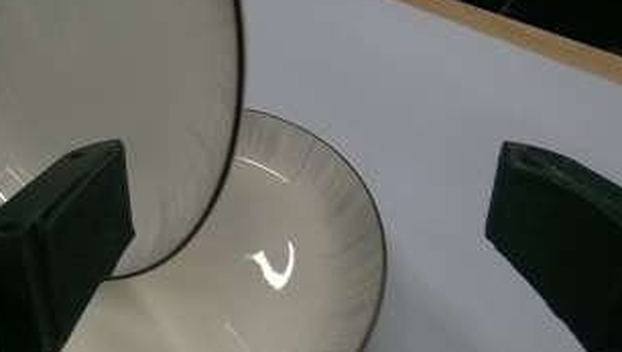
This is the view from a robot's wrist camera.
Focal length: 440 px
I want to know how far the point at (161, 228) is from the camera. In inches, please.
5.8
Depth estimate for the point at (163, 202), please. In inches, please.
5.9
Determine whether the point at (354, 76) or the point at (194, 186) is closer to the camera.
point at (194, 186)
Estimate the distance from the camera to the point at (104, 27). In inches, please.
5.8
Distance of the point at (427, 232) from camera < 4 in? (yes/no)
no
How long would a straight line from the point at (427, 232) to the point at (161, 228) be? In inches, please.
5.7
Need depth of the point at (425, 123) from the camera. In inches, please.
12.2
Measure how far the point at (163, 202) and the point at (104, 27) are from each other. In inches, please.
2.6
